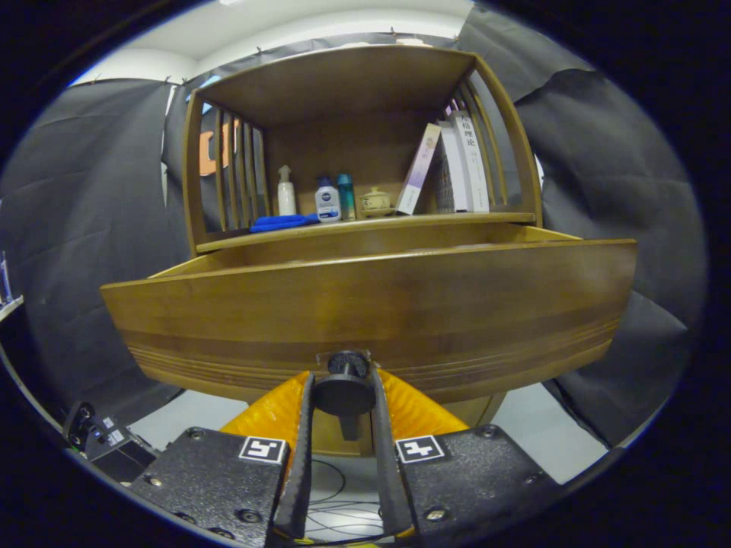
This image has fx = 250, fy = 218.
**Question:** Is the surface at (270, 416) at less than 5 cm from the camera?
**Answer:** No.

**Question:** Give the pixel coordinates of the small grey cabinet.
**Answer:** Not in frame.

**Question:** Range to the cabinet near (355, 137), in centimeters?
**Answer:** 59.5

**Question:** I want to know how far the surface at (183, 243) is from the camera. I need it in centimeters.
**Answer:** 95.1

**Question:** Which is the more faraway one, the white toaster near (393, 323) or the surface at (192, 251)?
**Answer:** Not found.

